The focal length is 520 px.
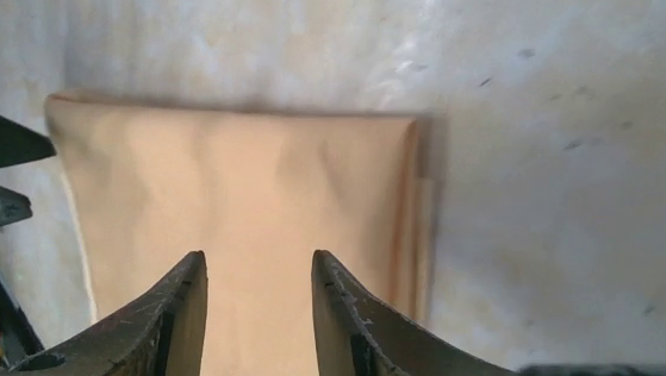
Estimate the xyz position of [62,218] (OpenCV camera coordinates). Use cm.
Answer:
(-19.3, 2.2, 34.7)

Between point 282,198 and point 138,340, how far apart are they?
117 millimetres

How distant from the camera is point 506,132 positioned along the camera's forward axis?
137mm

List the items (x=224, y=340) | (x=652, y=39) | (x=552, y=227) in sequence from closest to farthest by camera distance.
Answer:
(x=652, y=39), (x=552, y=227), (x=224, y=340)

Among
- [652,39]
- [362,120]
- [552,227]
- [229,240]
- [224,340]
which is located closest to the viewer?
[652,39]

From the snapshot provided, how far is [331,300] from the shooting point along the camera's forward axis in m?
0.106

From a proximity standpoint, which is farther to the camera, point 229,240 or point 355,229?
point 229,240

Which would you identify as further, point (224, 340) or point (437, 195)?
point (224, 340)

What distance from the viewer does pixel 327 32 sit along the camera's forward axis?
0.544 feet

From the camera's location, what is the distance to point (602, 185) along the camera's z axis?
0.126 m

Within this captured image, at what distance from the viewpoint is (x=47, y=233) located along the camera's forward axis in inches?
14.77

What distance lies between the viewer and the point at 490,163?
0.141 m

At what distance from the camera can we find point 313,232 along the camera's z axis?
0.189m

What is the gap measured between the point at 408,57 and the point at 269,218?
0.085m

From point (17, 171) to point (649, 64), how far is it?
0.422 metres

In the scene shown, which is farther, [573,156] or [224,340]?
[224,340]

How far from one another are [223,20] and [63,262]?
263 mm

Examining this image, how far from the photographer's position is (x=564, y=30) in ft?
0.407

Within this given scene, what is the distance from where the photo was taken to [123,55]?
248mm

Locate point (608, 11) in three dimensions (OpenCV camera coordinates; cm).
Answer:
(5.9, -3.8, 11.8)

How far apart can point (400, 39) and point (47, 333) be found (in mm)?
428

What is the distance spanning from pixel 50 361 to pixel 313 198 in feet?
0.400

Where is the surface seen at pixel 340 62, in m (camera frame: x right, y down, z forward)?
(0.002, -0.040, 0.165)
